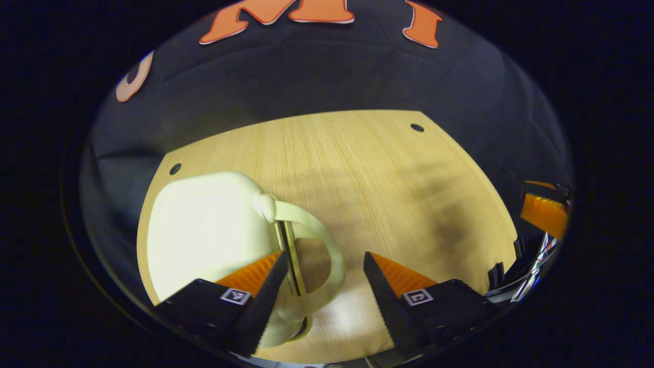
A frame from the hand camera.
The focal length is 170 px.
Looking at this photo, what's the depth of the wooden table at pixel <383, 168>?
approx. 40.0 cm
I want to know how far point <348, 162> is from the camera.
approx. 41.0 cm
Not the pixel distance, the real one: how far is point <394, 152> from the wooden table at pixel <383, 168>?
approx. 8.8 cm
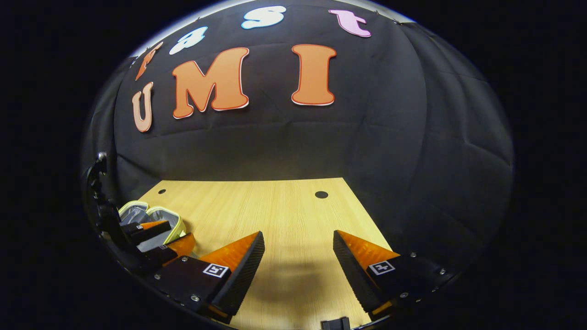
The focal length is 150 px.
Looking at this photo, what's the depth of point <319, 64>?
approx. 39.8 cm
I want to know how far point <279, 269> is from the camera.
approx. 27.1 cm
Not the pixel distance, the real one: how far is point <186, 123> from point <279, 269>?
approx. 68.3 cm
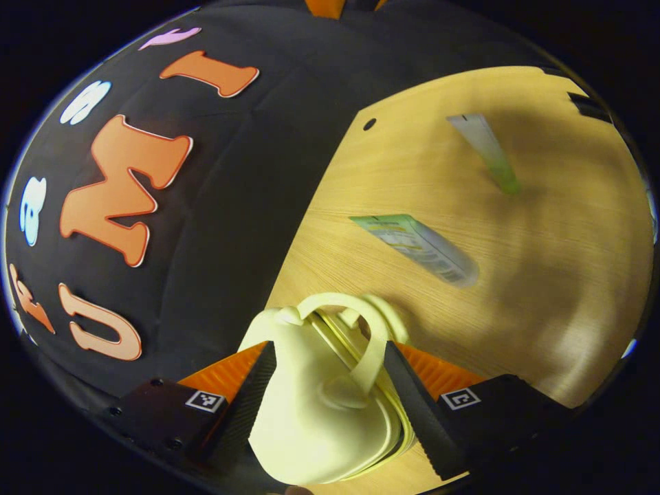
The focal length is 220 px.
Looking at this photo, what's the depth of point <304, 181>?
approx. 70.3 cm
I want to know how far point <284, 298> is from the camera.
approx. 64.4 cm
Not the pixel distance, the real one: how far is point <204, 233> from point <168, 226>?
approx. 11.7 cm
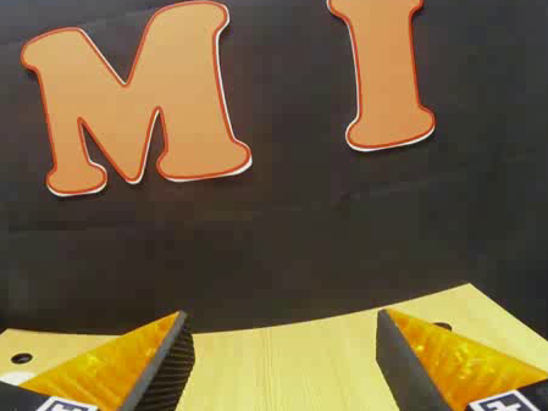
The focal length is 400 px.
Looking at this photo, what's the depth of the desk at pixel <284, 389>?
approx. 56.0 cm
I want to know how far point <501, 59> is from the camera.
approx. 57.3 cm
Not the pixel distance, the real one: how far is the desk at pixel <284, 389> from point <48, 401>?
approx. 56.0 cm
